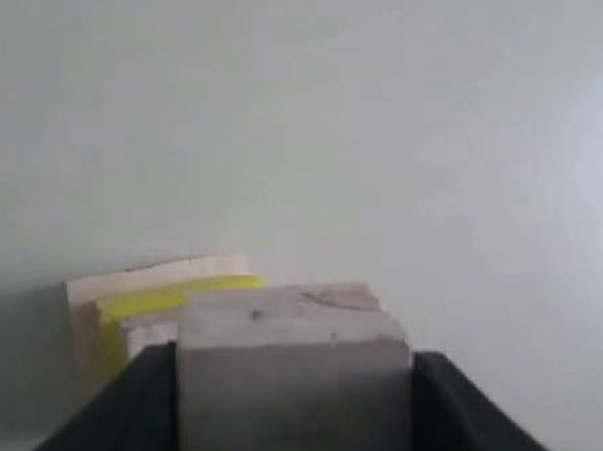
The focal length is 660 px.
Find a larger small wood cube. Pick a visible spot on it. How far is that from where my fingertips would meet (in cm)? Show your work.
Where the fingertips would meet: at (302, 397), depth ≈ 12.0 cm
Larger small wood cube: at (294, 372), depth ≈ 10.7 cm
Forward = object depth − fingertip depth = 10.7 − 12.0 = -1.3 cm
Right of the fingertips ≈ -0.2 cm
Down from the fingertips ≈ -0.7 cm
Total distance = √(forward² + right² + down²) = √((-1.3)² + (-0.2)² + (-0.7)²) = 1.5 cm
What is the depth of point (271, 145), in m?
0.395
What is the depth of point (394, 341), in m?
0.108
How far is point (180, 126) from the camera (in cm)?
38.0
